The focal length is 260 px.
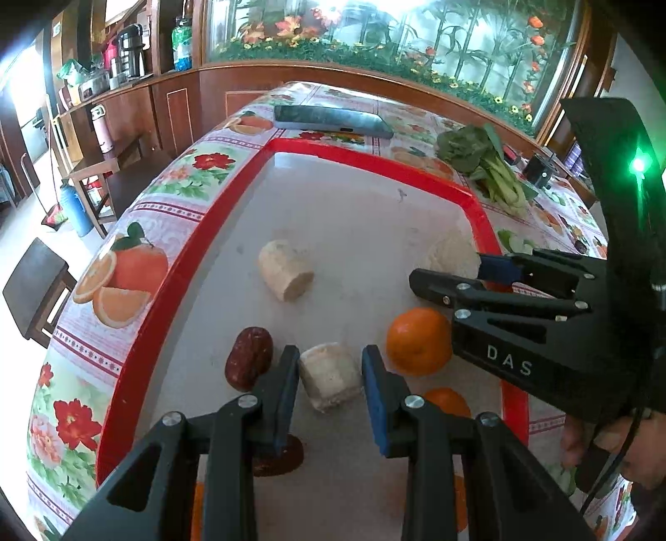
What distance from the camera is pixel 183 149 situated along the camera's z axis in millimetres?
1033

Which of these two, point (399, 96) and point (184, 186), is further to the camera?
point (399, 96)

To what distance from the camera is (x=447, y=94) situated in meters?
0.84

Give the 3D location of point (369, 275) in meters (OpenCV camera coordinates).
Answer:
(0.026, -0.007, 0.165)

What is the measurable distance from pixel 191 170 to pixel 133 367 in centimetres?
18.2

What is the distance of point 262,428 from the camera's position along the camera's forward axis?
6.7cm

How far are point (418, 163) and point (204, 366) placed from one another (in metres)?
0.31

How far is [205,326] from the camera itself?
0.13 m

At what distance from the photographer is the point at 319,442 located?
10.6 centimetres

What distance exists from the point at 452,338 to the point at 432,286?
5.2 cm

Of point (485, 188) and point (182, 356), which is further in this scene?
point (485, 188)

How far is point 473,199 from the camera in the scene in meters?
0.20

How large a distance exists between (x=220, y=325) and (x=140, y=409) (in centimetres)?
6.5

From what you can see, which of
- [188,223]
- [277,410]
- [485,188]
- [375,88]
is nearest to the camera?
[277,410]

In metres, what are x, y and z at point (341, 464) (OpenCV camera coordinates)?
(0.006, 0.085, 0.101)

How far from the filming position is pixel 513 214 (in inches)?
9.96

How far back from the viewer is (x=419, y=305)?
15.8cm
